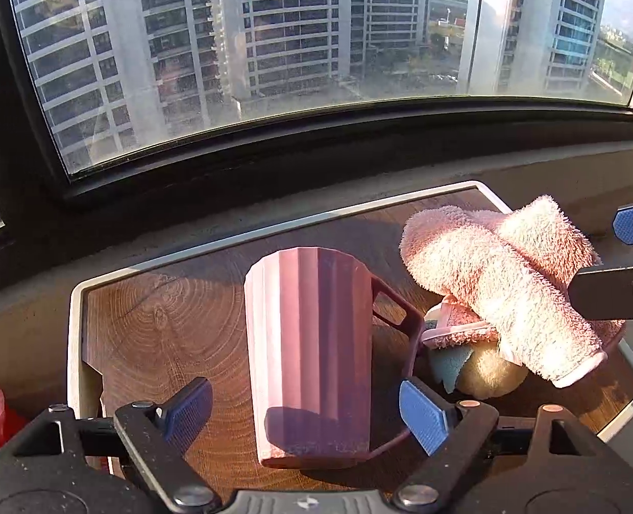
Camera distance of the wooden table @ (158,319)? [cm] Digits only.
25.3
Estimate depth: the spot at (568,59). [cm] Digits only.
48.0
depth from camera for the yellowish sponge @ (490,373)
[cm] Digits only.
18.2
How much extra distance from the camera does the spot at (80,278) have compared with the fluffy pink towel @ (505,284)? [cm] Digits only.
13.1
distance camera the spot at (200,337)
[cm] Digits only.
24.3
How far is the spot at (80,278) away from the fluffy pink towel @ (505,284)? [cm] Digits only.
33.2
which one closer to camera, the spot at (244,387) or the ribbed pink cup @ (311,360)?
ribbed pink cup @ (311,360)
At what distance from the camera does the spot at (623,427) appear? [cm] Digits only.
17.8
